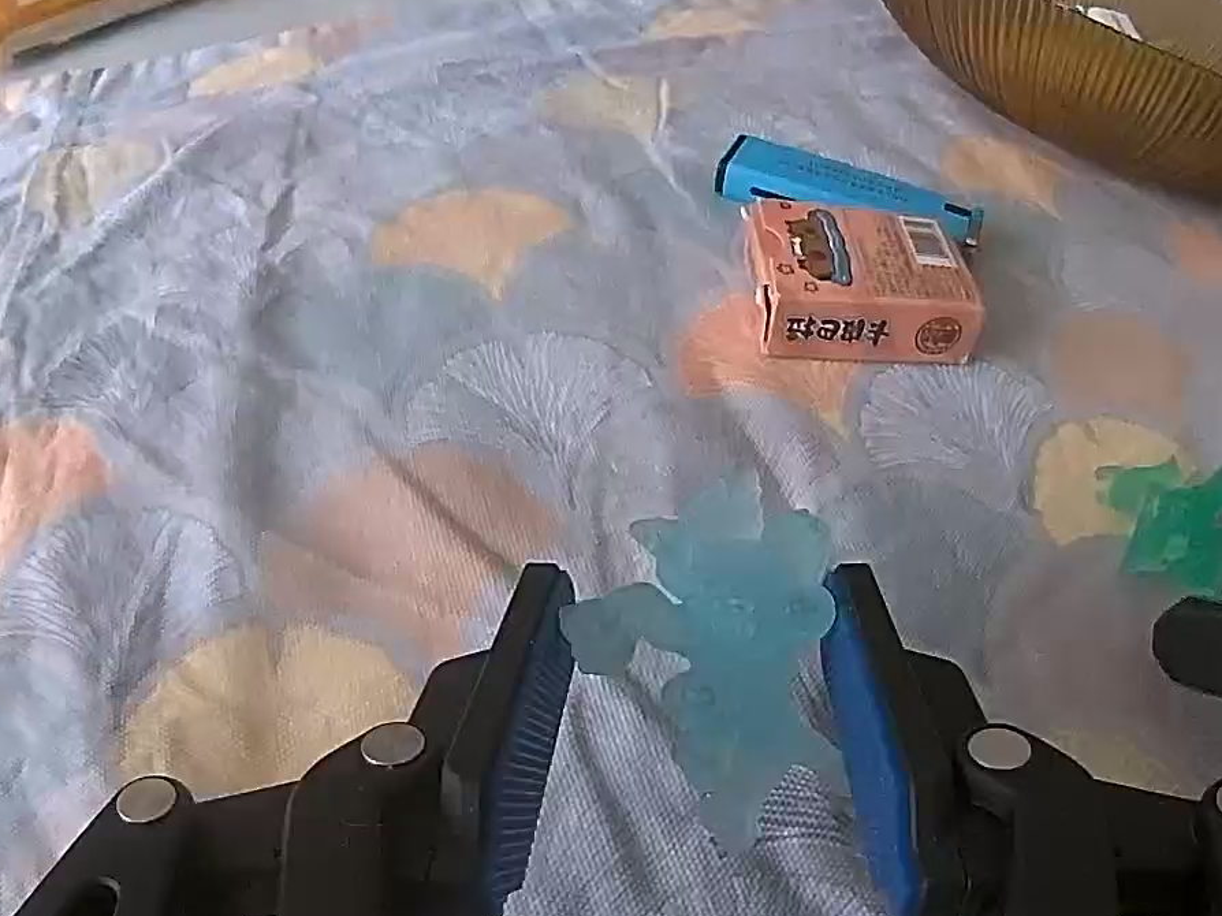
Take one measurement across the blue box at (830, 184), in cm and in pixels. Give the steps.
Actual span ~ 8.2 cm
Opposite edges: (718, 164), (981, 212)
Span in pixels = sqrt((981 - 718)**2 + (212 - 164)**2) = 267 px
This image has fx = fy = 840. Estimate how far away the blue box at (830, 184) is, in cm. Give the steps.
Distance = focal length * actual span / span in pixels = 840 * 8.2 / 267 = 25.8 cm
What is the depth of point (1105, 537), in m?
0.173
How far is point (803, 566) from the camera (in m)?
0.108
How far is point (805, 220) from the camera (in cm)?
21.2
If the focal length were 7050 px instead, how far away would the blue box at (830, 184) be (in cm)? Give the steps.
Distance = focal length * actual span / span in pixels = 7050 * 8.2 / 267 = 216.5 cm
